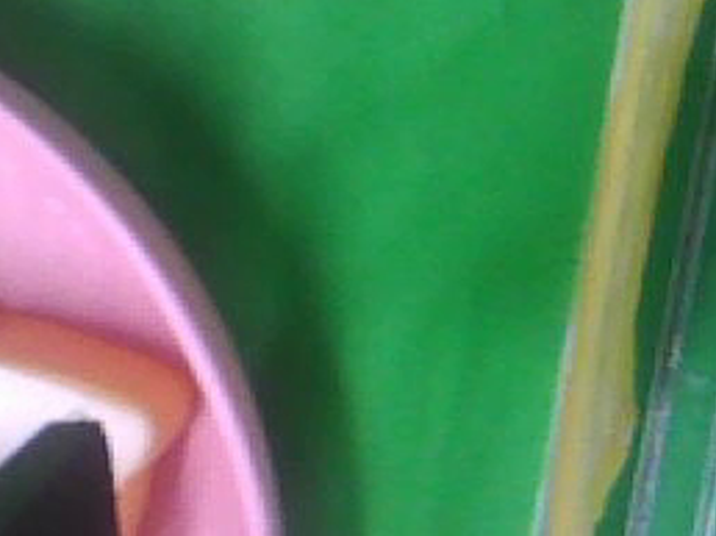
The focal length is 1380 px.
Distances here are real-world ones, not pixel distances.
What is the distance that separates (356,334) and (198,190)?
0.125ft

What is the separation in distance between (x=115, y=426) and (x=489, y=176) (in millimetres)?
75

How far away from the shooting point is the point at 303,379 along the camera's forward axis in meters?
0.25

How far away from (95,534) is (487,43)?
0.14 m

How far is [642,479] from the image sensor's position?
0.809 feet

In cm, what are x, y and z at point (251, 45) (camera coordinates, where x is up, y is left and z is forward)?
(3.9, 1.9, 24.2)

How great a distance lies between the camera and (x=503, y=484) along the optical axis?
25.2 cm

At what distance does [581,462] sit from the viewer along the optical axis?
24.1cm

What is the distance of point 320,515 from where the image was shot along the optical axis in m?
0.26

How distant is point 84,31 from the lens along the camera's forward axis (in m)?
0.25

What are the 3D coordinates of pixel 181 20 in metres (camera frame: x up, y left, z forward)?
(0.043, 0.031, 0.243)

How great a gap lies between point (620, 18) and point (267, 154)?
0.217 ft

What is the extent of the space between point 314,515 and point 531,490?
40 mm

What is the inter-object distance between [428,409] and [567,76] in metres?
0.07

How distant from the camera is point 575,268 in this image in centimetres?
24.0

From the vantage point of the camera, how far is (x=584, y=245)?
0.24 m

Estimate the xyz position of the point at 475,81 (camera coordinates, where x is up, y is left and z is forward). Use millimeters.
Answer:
(32, -20, 236)

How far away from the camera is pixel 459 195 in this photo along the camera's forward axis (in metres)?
0.24
